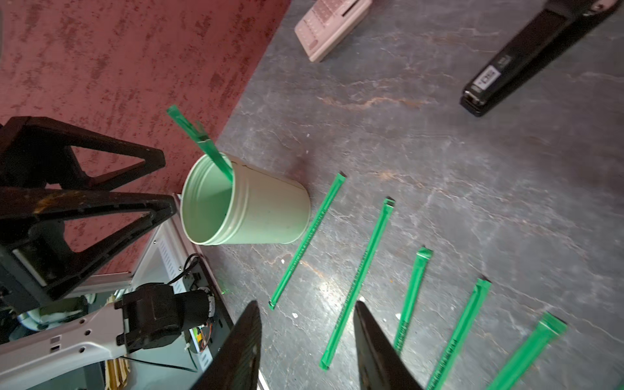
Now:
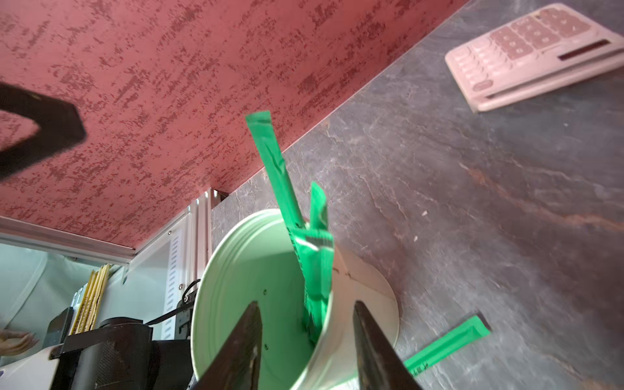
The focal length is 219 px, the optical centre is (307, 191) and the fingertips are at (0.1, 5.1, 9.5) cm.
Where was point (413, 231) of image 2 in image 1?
[305, 148]
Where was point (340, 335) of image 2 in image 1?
[245, 188]
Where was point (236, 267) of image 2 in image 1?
[201, 202]
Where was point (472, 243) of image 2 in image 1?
[332, 139]
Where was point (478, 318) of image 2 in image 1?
[340, 174]
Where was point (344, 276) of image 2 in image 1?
[242, 166]
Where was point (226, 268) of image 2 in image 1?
[193, 203]
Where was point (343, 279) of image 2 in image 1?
[242, 168]
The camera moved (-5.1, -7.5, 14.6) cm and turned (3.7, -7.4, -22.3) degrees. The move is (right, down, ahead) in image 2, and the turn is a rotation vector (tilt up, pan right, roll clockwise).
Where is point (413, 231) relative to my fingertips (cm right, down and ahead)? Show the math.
In image 1: (305, 148)
Lens distortion: small
With the camera's turn undone = (305, 148) rotated by (-3.7, 7.4, 22.3) degrees = (346, 170)
Parallax in x = 346 − 413 = -67 px
Pixels from centre = 346 − 307 = 39 px
Depth = (focal length × move right − pixels from centre × move ahead) ÷ parallax = (219 × (-5.1) − 39 × 14.6) ÷ (-67) = (-1116.9 − 569.4) ÷ (-67) = -1686.3 ÷ (-67) = 25.2 cm
Right of the camera ≈ 12.1 cm
Down from the camera ≈ 4.3 cm
Offset = (right, down, depth) − fingertips = (12.1, 4.3, 25.2) − (0.1, 5.1, 9.5) = (12.0, -0.8, 15.7) cm
Between the fingers? no
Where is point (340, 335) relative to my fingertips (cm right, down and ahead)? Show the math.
In image 1: (245, 188)
Lens distortion: small
With the camera's turn undone = (245, 188) rotated by (-3.7, 7.4, 22.3) degrees = (277, 184)
Parallax in y = 184 − 335 = -151 px
Pixels from centre = 184 − 191 = -7 px
Depth = (focal length × move down − pixels from centre × move ahead) ÷ parallax = (219 × (-7.5) − (-7) × 14.6) ÷ (-151) = (-1642.5 − (-102.2)) ÷ (-151) = -1540.3 ÷ (-151) = 10.2 cm
Right of the camera ≈ 1.5 cm
Down from the camera ≈ 6.3 cm
Offset = (right, down, depth) − fingertips = (1.5, 6.3, 10.2) − (0.1, 5.1, 9.5) = (1.4, 1.2, 0.7) cm
Between the fingers? maybe
